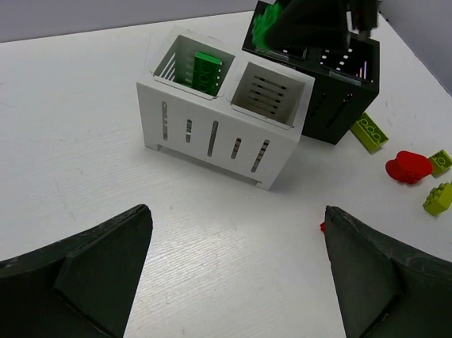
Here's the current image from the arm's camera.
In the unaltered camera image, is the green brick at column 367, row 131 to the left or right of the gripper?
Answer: Right.
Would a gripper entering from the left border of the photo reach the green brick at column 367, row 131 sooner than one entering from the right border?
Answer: No.
